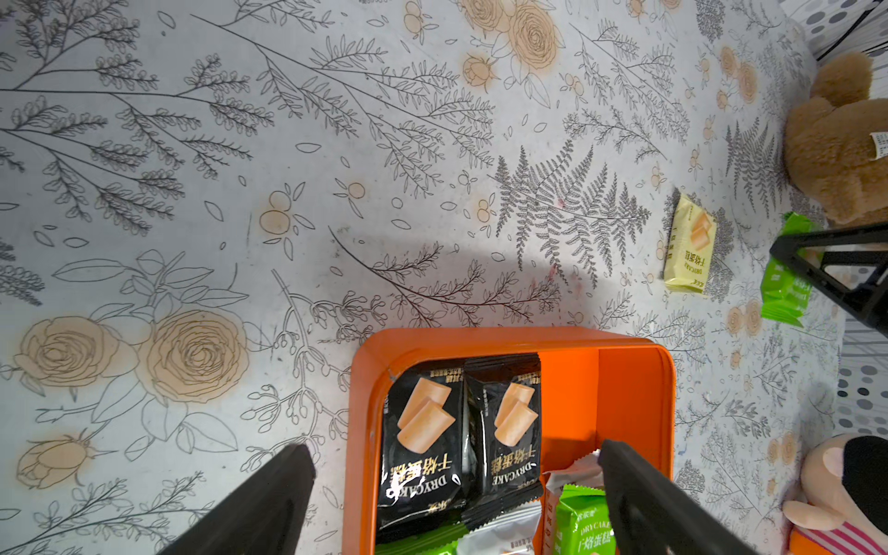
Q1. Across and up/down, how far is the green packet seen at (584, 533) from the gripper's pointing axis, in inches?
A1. 3.5 inches to the right, 5.5 inches down

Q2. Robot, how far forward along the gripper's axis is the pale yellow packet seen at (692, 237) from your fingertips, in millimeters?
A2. 195 millimeters

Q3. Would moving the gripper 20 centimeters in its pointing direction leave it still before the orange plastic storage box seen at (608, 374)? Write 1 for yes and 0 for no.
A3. 0

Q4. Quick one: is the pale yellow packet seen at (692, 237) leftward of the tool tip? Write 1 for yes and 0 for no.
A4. 0

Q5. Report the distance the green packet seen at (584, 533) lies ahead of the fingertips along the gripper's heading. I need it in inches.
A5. 1.8 inches

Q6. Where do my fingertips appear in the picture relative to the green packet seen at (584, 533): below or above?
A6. above

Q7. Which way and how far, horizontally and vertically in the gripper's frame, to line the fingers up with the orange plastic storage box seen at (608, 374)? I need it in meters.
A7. 0.122 meters to the right, 0.079 meters down

